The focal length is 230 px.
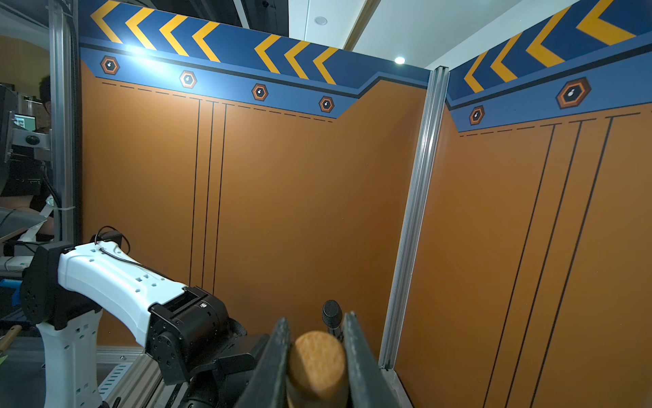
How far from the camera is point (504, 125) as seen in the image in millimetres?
492

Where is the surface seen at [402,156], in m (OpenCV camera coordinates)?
(0.270, -0.129, 0.738)

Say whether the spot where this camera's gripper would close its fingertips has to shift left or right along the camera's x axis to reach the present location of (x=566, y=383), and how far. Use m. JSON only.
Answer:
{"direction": "right", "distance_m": 0.375}

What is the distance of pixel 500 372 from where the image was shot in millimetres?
444

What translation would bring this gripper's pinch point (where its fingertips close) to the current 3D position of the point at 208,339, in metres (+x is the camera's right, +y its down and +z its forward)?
(-0.139, 0.113, 0.191)

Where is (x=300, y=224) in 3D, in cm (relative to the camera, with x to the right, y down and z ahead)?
(-5.9, 7.5, 73.3)

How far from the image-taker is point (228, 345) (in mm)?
285

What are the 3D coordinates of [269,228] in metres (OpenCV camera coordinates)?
(-0.158, 0.087, 0.724)

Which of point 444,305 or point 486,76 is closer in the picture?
point 486,76

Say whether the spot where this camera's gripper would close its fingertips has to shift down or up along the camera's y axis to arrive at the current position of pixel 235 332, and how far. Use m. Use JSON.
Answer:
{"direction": "down", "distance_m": 0.123}

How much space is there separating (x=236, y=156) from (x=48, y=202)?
1.622 ft

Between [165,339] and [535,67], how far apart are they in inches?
28.65

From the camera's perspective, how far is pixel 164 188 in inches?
26.35

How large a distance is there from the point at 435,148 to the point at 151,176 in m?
0.86

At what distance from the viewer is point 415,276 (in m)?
0.75

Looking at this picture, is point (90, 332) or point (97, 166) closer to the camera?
point (90, 332)

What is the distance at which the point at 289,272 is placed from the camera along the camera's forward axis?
2.475 feet

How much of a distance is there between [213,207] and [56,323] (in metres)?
0.39

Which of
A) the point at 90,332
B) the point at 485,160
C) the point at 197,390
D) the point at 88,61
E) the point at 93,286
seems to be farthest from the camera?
the point at 88,61

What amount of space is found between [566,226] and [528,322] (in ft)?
0.56

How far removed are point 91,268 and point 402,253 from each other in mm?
755

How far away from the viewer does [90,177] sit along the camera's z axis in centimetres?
64.2

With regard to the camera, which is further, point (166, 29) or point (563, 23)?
point (166, 29)

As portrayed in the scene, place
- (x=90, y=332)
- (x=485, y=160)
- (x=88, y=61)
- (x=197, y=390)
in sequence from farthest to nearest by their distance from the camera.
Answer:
(x=88, y=61) → (x=485, y=160) → (x=90, y=332) → (x=197, y=390)

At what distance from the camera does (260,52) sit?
0.64 m

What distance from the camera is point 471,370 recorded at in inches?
19.99

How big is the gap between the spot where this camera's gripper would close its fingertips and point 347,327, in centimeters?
1.6
